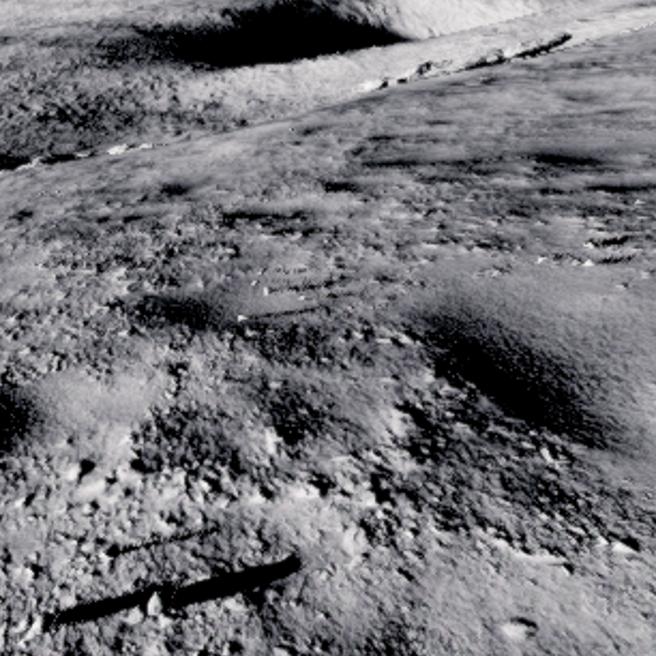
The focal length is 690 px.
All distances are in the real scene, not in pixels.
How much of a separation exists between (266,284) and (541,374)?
177 centimetres

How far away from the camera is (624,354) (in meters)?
2.58

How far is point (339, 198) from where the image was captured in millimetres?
5761

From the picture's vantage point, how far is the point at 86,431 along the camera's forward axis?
103 inches

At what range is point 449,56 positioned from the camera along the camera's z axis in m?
46.6

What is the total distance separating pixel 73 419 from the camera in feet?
8.93

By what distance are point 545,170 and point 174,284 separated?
10.8ft

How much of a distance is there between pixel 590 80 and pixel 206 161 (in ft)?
20.5

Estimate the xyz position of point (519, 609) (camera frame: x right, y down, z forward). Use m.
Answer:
(0.39, 0.57, 1.67)

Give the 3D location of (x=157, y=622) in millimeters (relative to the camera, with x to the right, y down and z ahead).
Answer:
(-416, 676, 1750)

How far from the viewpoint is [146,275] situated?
174 inches

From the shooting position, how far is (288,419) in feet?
8.21

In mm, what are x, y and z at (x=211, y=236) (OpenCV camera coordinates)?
(-909, -714, 5166)

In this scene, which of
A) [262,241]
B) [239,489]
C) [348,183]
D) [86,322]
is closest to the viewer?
[239,489]

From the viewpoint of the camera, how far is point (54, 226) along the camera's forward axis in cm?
667

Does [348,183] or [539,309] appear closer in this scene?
[539,309]

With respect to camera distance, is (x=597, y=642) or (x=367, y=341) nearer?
(x=597, y=642)

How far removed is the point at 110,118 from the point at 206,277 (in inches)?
2044

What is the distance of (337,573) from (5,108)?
215 feet

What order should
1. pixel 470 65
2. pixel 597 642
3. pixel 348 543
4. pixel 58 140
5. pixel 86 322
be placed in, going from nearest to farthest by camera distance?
pixel 597 642 → pixel 348 543 → pixel 86 322 → pixel 470 65 → pixel 58 140

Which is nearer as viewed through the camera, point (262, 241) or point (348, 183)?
point (262, 241)

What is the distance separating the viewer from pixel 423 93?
45.2 ft

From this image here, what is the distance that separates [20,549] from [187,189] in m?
5.92
